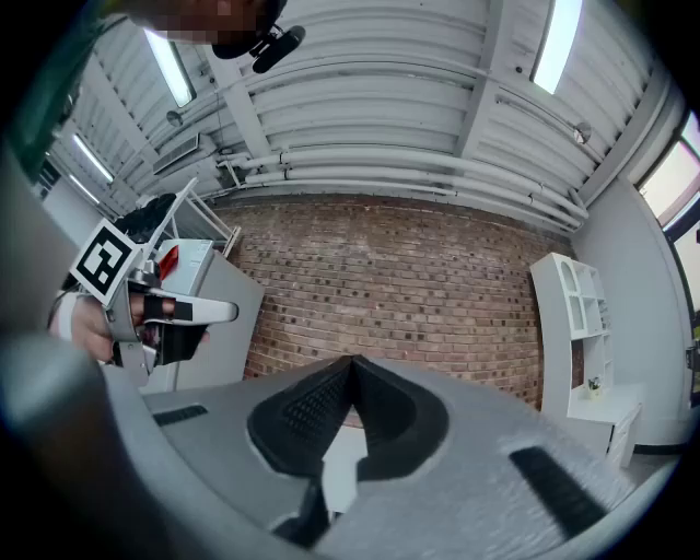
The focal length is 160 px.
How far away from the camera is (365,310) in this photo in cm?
104.2

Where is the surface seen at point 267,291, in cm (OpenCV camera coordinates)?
(-63.5, 12.6, 114.4)

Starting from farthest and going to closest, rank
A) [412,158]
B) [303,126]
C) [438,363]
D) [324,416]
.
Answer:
1. [303,126]
2. [412,158]
3. [438,363]
4. [324,416]

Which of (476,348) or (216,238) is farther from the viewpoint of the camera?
(216,238)

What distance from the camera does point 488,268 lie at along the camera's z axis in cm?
108.9

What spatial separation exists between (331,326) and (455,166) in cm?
148.7

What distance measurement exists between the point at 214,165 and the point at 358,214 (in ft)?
5.435

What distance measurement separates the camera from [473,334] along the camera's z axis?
91.3 centimetres

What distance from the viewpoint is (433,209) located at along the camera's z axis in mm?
1361

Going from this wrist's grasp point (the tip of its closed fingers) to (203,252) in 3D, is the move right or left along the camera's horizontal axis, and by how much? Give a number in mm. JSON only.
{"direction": "left", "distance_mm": 636}

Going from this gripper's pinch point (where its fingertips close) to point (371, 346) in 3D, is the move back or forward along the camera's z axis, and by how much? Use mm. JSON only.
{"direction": "forward", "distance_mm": 842}

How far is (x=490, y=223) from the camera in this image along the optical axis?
1.268m

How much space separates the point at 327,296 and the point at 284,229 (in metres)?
0.761

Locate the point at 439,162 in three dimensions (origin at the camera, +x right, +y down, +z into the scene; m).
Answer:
(0.654, -0.850, 1.024)

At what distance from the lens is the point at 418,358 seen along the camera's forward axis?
895 millimetres

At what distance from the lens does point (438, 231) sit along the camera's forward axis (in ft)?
4.128

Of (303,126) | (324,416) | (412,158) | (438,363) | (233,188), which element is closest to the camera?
(324,416)

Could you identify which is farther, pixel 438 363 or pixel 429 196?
pixel 429 196

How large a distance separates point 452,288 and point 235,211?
224.5 centimetres

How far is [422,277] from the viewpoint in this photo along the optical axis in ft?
3.627

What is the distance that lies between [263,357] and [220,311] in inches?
40.51

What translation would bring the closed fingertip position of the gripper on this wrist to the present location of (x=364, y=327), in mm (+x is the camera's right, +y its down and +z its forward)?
(82, 278, 891)

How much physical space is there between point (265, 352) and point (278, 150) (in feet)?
6.450

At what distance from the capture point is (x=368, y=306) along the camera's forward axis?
1050 millimetres

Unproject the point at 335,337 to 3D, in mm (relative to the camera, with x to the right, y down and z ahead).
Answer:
(-109, 391, 984)

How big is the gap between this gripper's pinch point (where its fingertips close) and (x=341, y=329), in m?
0.943

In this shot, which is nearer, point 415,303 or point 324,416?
point 324,416
